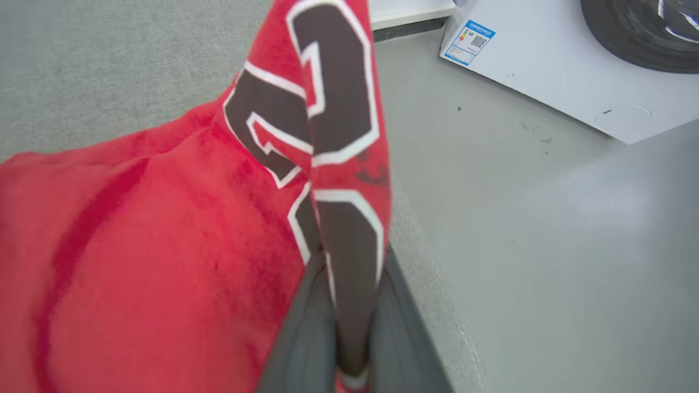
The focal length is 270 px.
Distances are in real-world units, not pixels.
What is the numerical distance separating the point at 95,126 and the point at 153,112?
0.107ft

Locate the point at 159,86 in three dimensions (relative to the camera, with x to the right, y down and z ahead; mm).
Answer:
(-124, -70, 172)

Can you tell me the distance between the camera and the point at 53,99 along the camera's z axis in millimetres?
151

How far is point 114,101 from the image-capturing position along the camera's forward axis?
16.1 cm

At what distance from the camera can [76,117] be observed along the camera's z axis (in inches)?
5.97

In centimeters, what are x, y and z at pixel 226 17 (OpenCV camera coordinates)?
(-9.7, -14.1, 20.9)

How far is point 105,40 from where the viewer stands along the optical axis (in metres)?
0.17

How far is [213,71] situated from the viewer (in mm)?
186

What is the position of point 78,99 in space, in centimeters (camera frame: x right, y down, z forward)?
(-16.5, -5.8, 15.6)

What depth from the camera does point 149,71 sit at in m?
0.17

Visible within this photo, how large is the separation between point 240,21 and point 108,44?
93 millimetres

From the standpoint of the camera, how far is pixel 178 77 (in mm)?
177

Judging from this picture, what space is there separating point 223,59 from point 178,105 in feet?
0.16

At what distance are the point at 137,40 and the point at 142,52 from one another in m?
0.01

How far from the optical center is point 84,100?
156 mm

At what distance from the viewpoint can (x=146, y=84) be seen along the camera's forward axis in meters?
0.17
